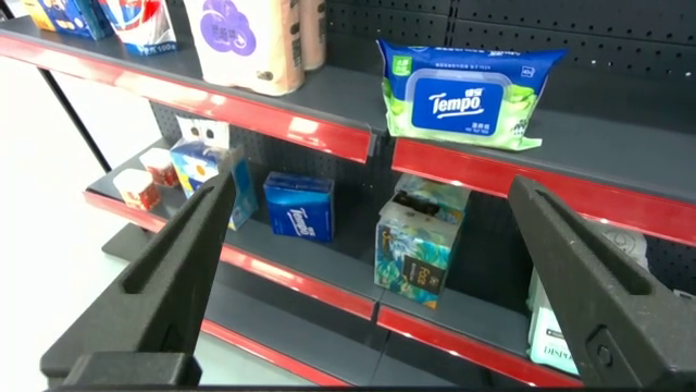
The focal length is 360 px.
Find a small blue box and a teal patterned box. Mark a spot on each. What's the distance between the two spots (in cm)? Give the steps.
Small blue box: at (299, 207), depth ≈ 76.0 cm
Teal patterned box: at (422, 245), depth ≈ 59.6 cm
Gap across the image ≈ 23.2 cm
Depth gap = 76.0 - 59.6 = 16.4 cm
Total distance = √(gap across the image² + depth gap²) = √(23.2² + 16.4²) = 28.4 cm
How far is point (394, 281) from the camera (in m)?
0.70
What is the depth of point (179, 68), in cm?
56.7
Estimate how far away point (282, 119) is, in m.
0.48
